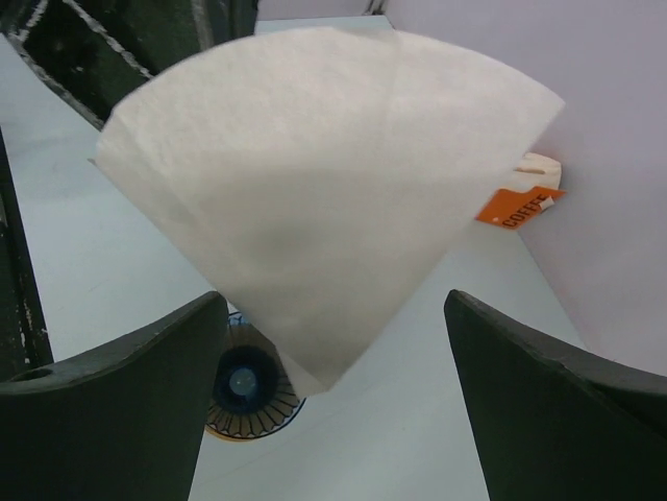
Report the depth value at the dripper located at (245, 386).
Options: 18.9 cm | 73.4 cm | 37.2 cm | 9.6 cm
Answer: 37.2 cm
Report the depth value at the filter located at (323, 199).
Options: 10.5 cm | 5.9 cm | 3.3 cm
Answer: 10.5 cm
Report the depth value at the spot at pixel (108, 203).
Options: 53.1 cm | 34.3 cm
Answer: 53.1 cm
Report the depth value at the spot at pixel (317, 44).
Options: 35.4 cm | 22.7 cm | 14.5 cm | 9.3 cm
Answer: 9.3 cm
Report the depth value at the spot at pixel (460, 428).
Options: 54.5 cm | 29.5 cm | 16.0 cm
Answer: 54.5 cm
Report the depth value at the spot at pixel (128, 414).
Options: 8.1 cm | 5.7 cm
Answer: 8.1 cm
